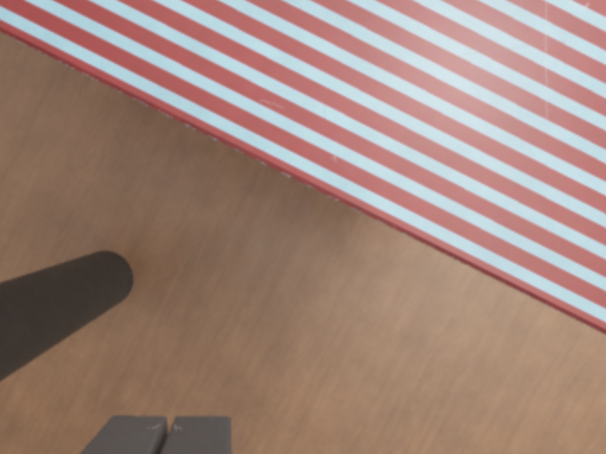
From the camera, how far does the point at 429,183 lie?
1.045 ft

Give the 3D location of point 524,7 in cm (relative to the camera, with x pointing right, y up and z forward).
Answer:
(10.9, 10.8, 31.4)

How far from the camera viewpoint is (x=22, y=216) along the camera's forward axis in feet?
3.18

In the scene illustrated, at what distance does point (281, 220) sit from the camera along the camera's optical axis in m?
0.98

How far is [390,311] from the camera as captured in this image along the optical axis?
3.244 feet

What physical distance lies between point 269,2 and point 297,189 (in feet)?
2.18

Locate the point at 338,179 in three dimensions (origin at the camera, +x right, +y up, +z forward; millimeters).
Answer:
(18, 24, 318)

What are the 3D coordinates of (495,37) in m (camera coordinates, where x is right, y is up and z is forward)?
(0.095, 0.094, 0.315)

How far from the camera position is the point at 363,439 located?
100.1 centimetres

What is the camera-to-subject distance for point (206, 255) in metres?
0.98

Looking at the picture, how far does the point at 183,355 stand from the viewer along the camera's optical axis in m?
0.99

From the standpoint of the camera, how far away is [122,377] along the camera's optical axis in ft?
3.24

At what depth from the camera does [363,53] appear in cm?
31.4
